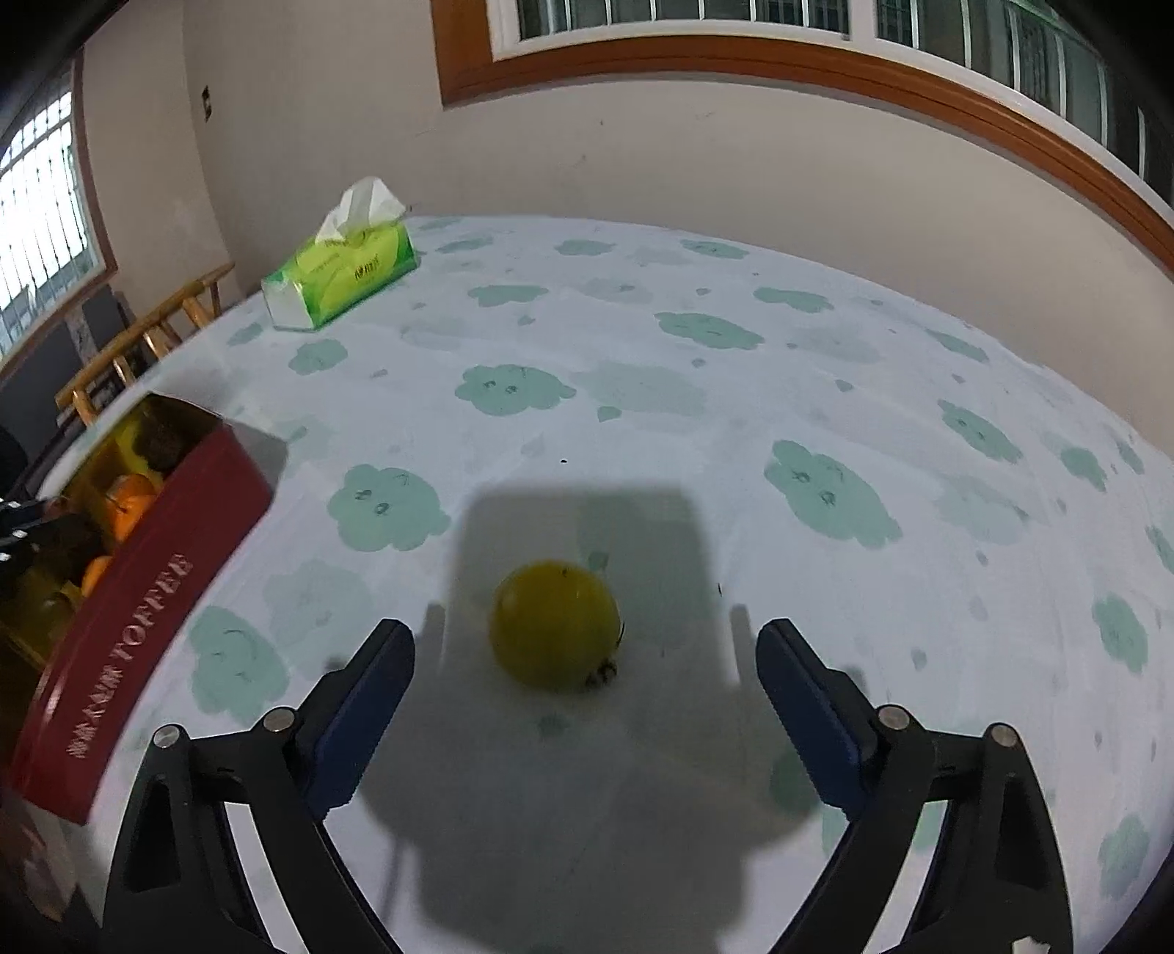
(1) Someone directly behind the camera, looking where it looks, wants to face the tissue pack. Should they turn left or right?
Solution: left
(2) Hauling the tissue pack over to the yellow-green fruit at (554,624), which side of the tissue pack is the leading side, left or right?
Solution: right
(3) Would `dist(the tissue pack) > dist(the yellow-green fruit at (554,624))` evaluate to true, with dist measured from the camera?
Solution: yes
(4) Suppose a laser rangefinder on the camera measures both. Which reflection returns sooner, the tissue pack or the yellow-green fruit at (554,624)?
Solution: the yellow-green fruit
